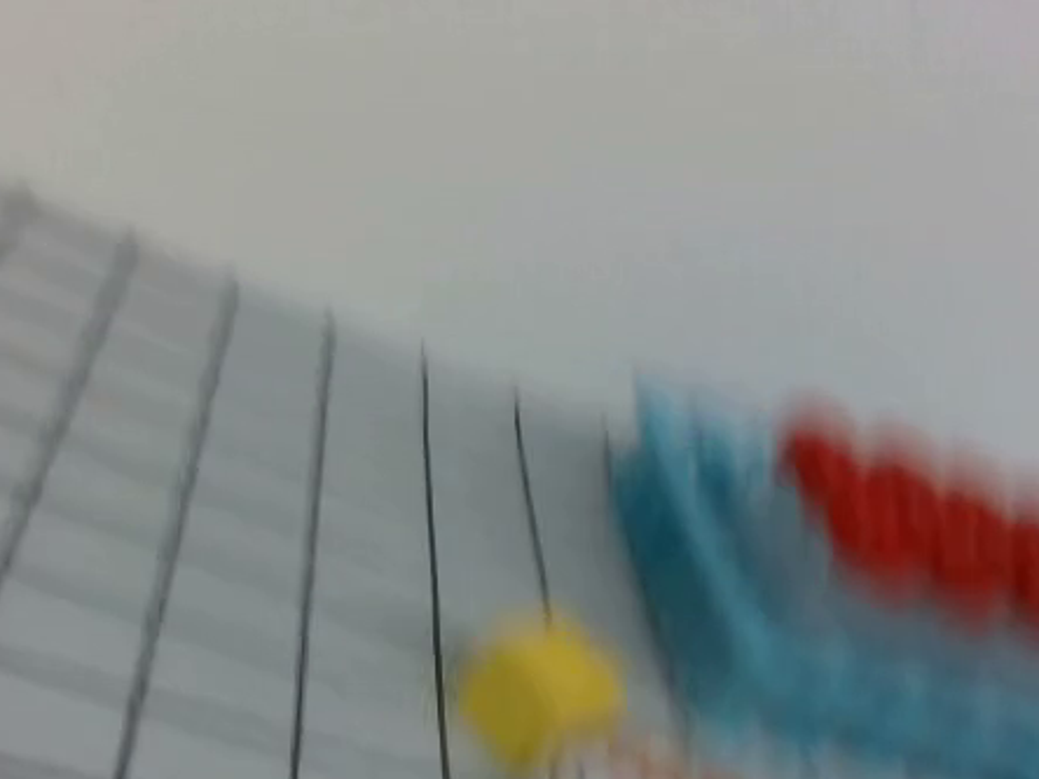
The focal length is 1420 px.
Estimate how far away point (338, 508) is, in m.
0.516
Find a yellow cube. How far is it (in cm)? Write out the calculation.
Position in the image: (541, 688)
Edges: (470, 724), (607, 654)
Size in the image = sqrt((607 - 470)^2 + (724 - 654)^2) = 154 px
True size: about 5.0 cm
Depth = focal length * true size / size in the image = 1420 * 5.0 / 154 = 46.1 cm
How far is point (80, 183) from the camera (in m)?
0.590
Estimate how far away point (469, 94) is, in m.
0.571
